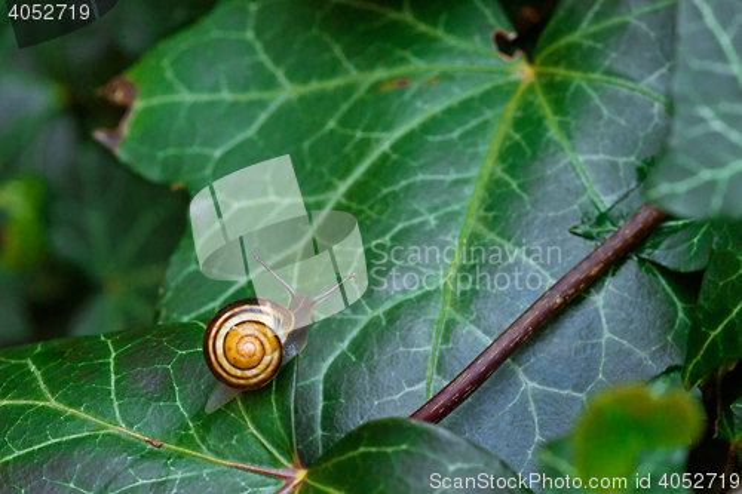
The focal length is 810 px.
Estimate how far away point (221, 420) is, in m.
0.171
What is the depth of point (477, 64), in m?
0.202
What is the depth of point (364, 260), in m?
0.189
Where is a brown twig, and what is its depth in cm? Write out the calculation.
Position in the image: (540, 313)
Endpoints: (410, 417), (659, 209)
Size in the image = √((659 - 410)² + (417 - 209)²) = 324 px
Physical size ≈ 6.8 cm
Distance from the camera = focal length · physical size / size in the image = 810 · 6.8 / 324 = 17.0 cm
